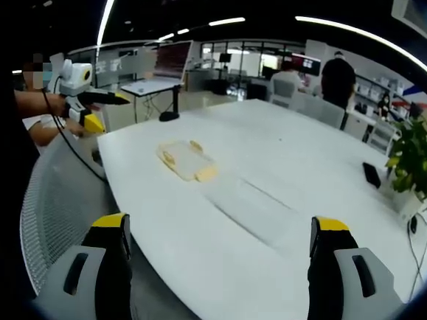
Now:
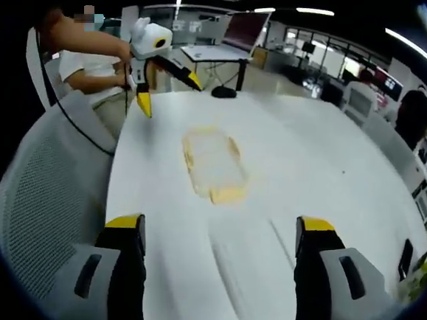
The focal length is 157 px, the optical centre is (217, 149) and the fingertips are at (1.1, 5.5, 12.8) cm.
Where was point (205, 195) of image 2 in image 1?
[191, 178]
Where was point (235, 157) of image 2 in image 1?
[199, 152]
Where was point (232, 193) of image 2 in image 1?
[210, 172]
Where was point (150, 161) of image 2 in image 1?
[140, 172]
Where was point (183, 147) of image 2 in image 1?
[159, 157]
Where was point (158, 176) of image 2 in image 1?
[151, 180]
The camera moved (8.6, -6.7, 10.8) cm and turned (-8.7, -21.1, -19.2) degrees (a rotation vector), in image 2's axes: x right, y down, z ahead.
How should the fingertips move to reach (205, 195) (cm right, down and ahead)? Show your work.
Match in image 1: (191, 178)
Lens distortion: small
Corrected for the turn = (191, 178) rotated by (8.7, 21.1, 19.2) degrees = (244, 154)
Disparity in y = 154 − 195 = -41 px
Pixels from centre = 154 − 149 = 5 px
Depth = (focal length × move down − pixels from centre × move ahead) ÷ disparity = (157 × (-6.7) − 5 × 10.8) ÷ (-41) = (-1051.9 − 54) ÷ (-41) = -1105.9 ÷ (-41) = 27.0 cm
Right of the camera ≈ -2.1 cm
Down from the camera ≈ 8.2 cm
From the fingertips = (right, down, depth) − fingertips = (-2.1, 8.2, 27.0) − (1.1, 5.5, 12.8) = (-3.2, 2.7, 14.2) cm
Would closing now pinch that exact spot? no
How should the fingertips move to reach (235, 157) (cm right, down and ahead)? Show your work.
Match in image 1: (199, 152)
Lens distortion: small
Corrected for the turn = (199, 152) rotated by (8.7, 21.1, 19.2) degrees = (261, 132)
Disparity in x = 261 − 235 = 26 px
Pixels from centre = 261 − 217 = 44 px
Depth = (focal length × move right − pixels from centre × move ahead) ÷ disparity = (157 × 8.6 − 44 × 10.8) ÷ 26 = (1350.2 − 475.2) ÷ 26 = 875 ÷ 26 = 33.7 cm
Right of the camera = (x − centre x) × depth ÷ focal length = (235 − 217) × 33.7 ÷ 157 = 3.9 cm
Down from the camera = (y − centre y) × depth ÷ focal length = (157 − 149) × 33.7 ÷ 157 = 1.7 cm
From the fingertips = (right, down, depth) − fingertips = (3.9, 1.7, 33.7) − (1.1, 5.5, 12.8) = (2.8, -3.8, 20.9) cm
Would closing now pinch that exact spot? no
